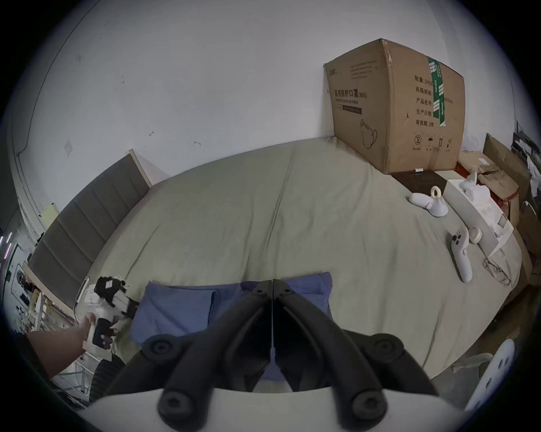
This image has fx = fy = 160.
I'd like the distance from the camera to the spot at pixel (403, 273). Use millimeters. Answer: 227 millimeters
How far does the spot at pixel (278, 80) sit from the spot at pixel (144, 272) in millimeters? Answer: 1133 millimeters
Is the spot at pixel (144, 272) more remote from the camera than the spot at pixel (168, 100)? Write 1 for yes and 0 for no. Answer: 0
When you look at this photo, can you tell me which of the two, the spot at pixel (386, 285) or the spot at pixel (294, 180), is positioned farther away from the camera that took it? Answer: The spot at pixel (294, 180)
